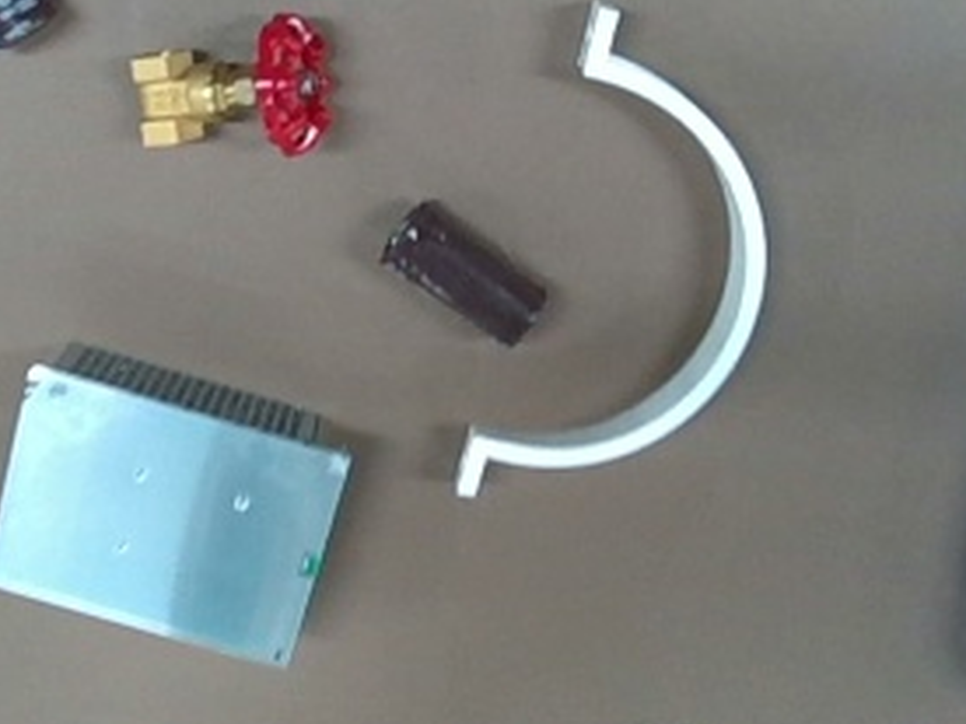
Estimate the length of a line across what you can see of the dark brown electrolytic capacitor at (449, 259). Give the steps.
True span ~ 6.3 cm
Opposite edges: (401, 227), (538, 318)
Span in pixels = sqrt((538 - 401)**2 + (318 - 227)**2) = 164 px
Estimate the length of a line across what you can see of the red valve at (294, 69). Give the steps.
True span ~ 5.1 cm
Opposite edges: (294, 15), (294, 155)
Span in pixels = 155 - 15 = 140 px
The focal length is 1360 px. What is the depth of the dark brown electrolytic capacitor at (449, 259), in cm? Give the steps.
Distance from the camera = focal length * true span / span in pixels = 1360 * 6.3 / 164 = 52.2 cm
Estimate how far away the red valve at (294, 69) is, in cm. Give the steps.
Distance from the camera = focal length * true span / span in pixels = 1360 * 5.1 / 140 = 49.5 cm
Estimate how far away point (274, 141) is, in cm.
49.2
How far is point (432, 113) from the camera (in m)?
0.528
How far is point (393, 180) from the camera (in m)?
0.537
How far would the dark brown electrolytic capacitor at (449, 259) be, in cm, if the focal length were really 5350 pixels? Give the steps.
Distance from the camera = focal length * true span / span in pixels = 5350 * 6.3 / 164 = 205.5 cm
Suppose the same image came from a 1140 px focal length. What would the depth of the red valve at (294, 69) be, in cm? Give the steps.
Distance from the camera = focal length * true span / span in pixels = 1140 * 5.1 / 140 = 41.5 cm
